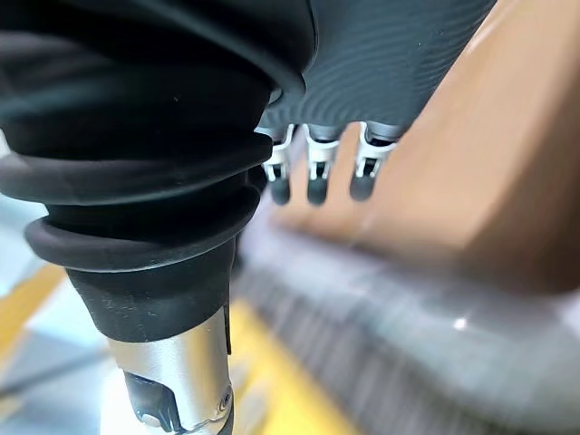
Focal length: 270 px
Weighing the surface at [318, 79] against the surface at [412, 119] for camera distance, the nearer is the surface at [318, 79].
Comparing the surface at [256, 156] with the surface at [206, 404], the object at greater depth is the surface at [206, 404].
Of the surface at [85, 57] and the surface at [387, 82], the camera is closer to the surface at [85, 57].
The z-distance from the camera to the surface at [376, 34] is 0.06 m.
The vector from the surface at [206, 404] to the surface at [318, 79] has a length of 0.10 m.
